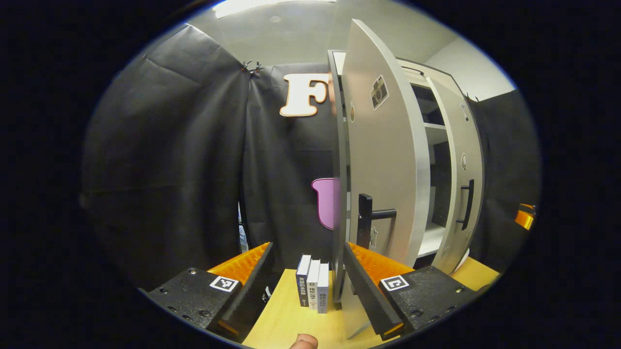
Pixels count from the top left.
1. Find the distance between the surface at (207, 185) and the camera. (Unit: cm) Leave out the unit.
44.5
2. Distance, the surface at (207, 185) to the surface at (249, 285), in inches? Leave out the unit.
19.3
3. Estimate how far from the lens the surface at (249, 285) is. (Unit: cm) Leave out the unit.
6.7
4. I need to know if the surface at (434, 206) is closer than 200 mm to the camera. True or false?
False.
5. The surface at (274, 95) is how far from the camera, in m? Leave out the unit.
0.674
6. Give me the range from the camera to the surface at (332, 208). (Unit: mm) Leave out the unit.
698
